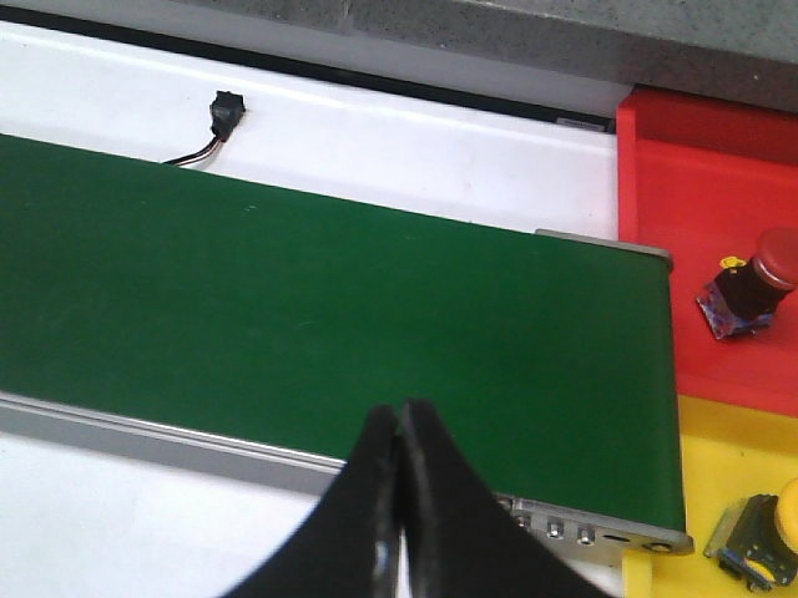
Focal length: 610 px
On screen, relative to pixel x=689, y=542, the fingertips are higher.
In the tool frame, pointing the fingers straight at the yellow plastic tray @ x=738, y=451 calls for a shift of 19.4 cm right and 14.6 cm down.
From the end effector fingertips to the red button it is 31.2 cm.
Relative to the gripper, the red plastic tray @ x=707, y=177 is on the right.
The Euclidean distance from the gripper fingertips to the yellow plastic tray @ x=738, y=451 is 31.8 cm.
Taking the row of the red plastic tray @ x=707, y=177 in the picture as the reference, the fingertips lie below it.
